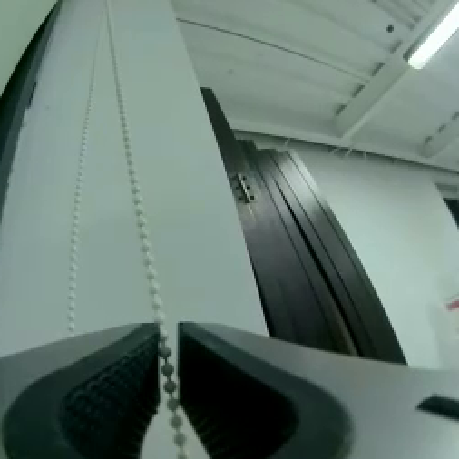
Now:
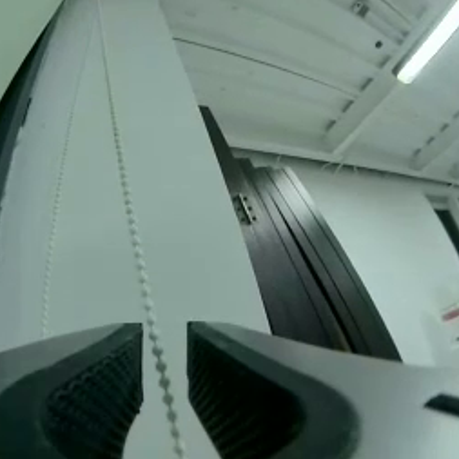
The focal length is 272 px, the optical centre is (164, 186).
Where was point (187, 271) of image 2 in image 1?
[186, 249]
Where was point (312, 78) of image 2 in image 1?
[322, 62]
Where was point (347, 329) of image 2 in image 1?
[347, 315]
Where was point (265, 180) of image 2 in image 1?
[268, 162]
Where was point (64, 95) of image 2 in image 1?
[69, 79]
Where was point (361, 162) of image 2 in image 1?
[371, 148]
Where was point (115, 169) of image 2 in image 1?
[118, 151]
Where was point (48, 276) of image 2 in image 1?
[53, 253]
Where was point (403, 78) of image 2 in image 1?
[414, 64]
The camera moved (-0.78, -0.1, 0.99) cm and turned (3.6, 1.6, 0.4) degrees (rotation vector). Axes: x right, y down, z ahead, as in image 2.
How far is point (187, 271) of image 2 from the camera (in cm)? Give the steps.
In image 1: (186, 249)
Lens distortion: small
Corrected for the turn = (186, 249) rotated by (-3.6, -1.6, -0.4) degrees = (179, 267)
Disparity in x = 179 − 187 = -8 px, too small to triangulate
Depth by eye ≈ 25.1 cm
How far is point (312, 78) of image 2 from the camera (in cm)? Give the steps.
In image 1: (322, 62)
Lens distortion: too large to triangulate
Depth by eye ≈ 180.9 cm
